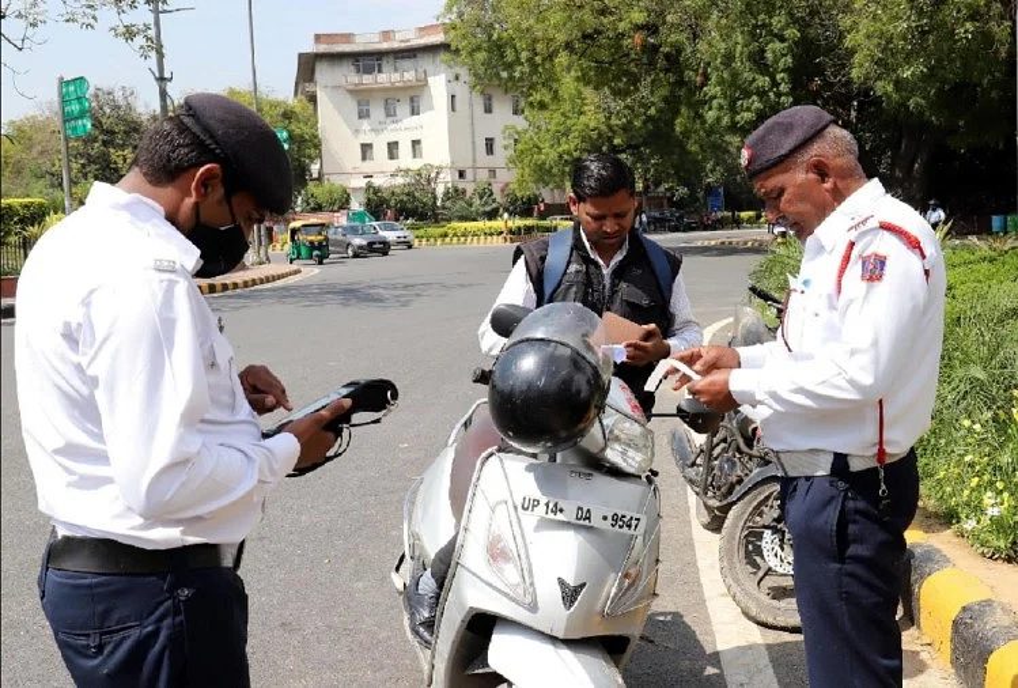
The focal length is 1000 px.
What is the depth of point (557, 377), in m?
2.398
